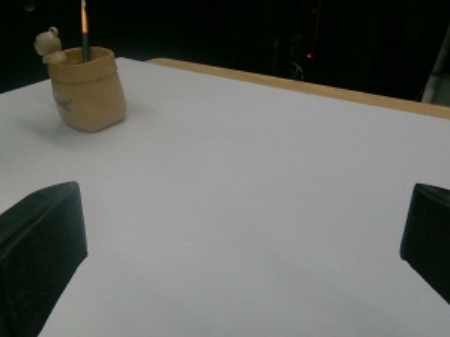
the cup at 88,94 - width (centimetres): 7
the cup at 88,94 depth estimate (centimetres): 35
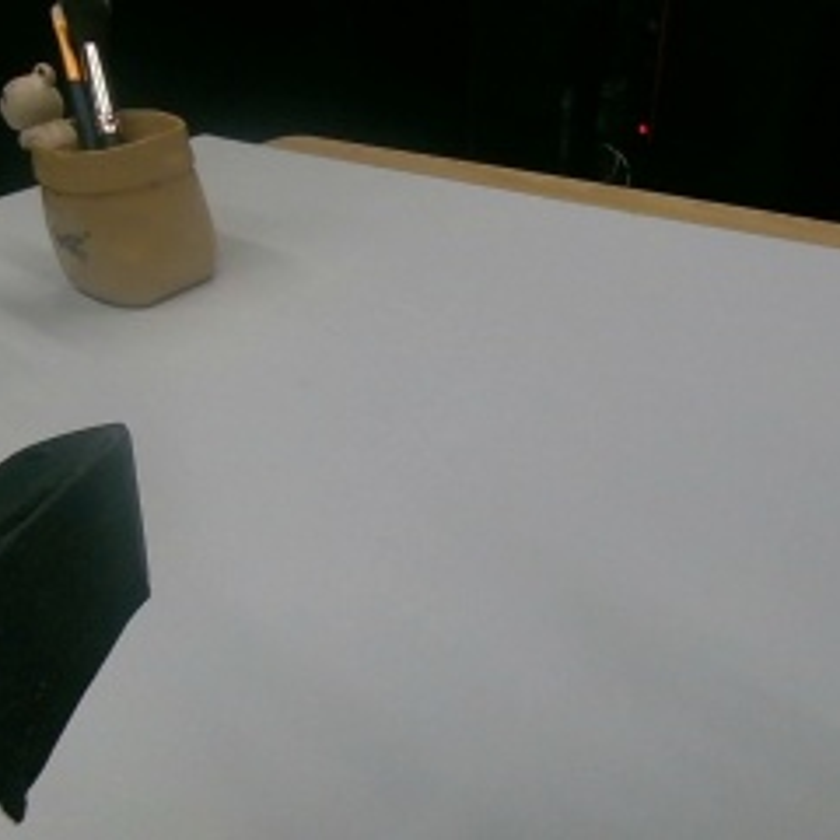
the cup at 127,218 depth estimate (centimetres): 35
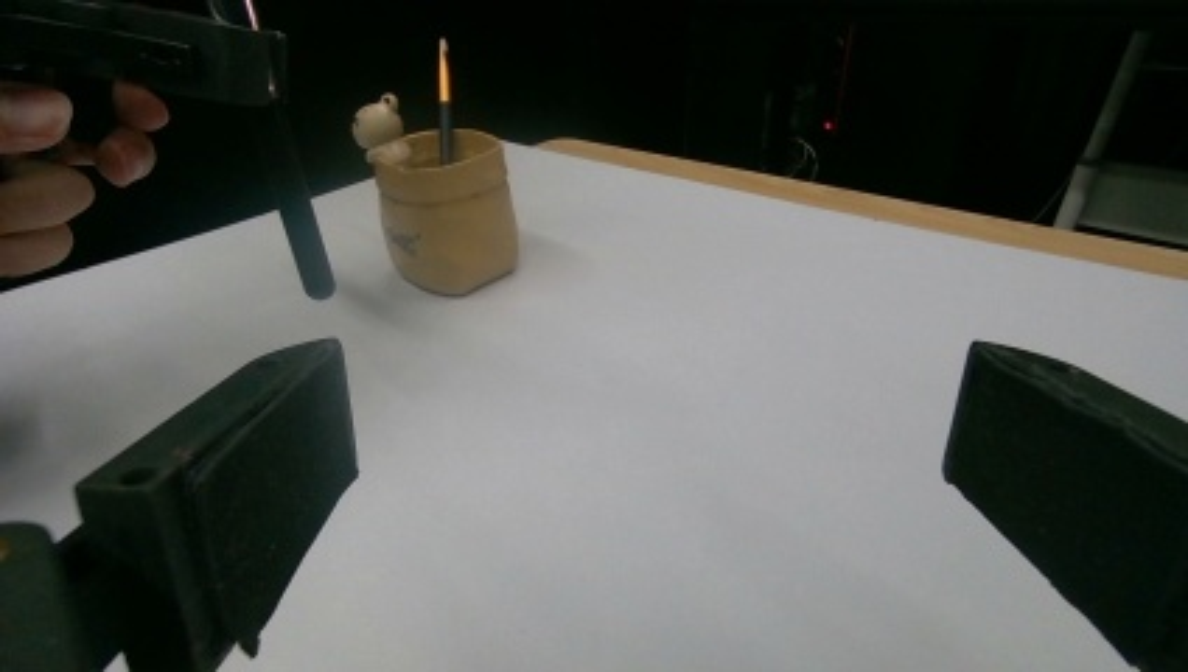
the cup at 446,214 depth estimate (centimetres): 33
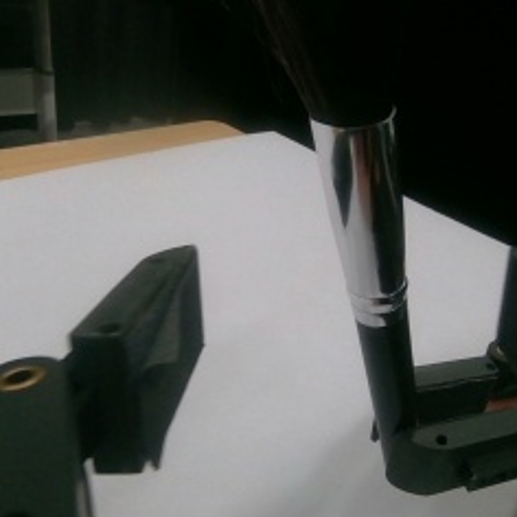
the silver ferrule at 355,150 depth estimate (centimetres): 7
